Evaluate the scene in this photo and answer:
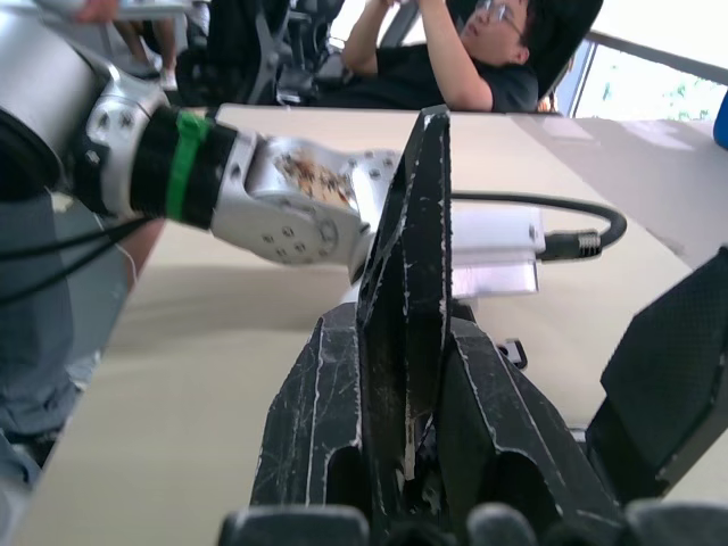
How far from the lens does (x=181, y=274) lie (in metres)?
0.296

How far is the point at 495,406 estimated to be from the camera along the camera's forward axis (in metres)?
0.063

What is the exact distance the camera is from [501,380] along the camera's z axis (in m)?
0.068

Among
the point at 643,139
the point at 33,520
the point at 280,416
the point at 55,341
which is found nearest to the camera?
the point at 280,416

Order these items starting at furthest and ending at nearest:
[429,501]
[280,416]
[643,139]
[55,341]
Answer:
[55,341] → [643,139] → [429,501] → [280,416]

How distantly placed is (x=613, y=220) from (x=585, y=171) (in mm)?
338

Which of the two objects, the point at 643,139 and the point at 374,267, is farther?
the point at 643,139

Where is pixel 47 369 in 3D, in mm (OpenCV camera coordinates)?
(-593, 187, 826)

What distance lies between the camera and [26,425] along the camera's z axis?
2.760 ft

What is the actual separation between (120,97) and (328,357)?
0.650 ft

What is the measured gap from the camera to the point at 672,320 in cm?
9.9

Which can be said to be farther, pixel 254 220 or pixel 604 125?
pixel 604 125

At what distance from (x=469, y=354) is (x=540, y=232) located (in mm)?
84

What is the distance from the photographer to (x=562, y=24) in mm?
1076

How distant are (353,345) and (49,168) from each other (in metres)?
0.197

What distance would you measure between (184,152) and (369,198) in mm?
91

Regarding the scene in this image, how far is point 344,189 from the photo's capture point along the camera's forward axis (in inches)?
8.96

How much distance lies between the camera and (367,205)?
225 millimetres

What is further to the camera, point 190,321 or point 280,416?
point 190,321

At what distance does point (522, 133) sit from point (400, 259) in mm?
573

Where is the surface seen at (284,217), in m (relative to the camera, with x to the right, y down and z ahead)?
(-0.040, -0.026, 0.223)

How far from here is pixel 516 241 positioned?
0.140 meters

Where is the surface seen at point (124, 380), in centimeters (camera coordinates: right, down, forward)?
(-12.2, 5.6, 22.5)
